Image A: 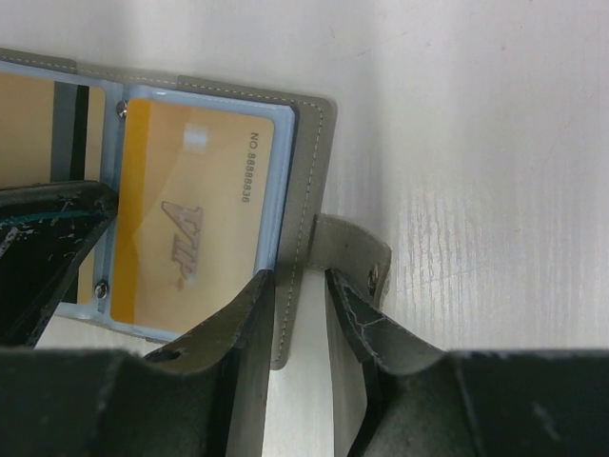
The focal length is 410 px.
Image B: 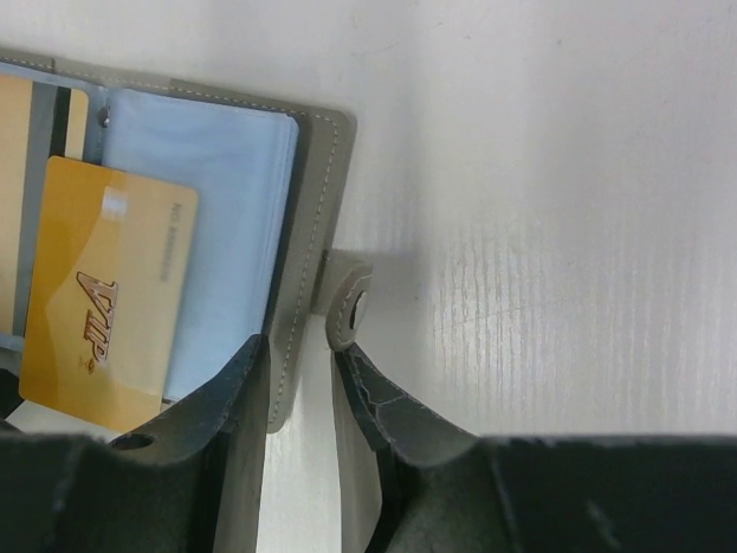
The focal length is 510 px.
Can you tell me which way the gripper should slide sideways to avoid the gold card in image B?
right
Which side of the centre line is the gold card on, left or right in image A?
left
